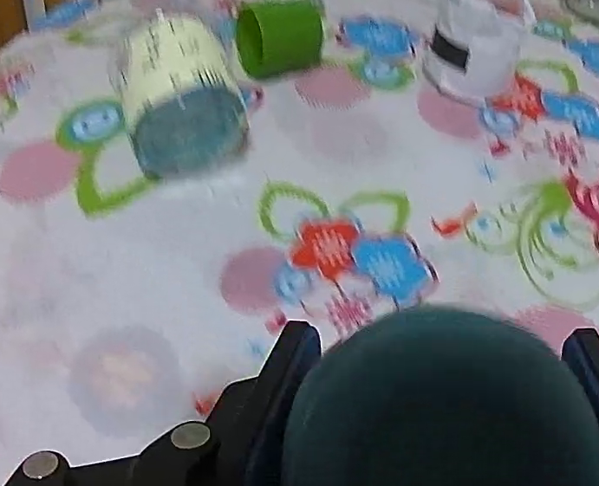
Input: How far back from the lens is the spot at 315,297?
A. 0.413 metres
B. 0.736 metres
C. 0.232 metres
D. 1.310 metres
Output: C. 0.232 metres
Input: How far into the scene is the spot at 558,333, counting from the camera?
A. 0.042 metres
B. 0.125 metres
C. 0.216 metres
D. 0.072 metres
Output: C. 0.216 metres
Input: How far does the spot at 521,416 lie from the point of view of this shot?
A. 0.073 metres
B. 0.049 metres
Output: A. 0.073 metres
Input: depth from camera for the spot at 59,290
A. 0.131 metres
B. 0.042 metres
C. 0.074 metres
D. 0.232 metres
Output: D. 0.232 metres
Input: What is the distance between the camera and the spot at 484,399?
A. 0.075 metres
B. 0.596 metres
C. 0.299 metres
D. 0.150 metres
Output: A. 0.075 metres
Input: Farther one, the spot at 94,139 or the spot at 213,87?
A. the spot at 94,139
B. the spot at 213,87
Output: A. the spot at 94,139
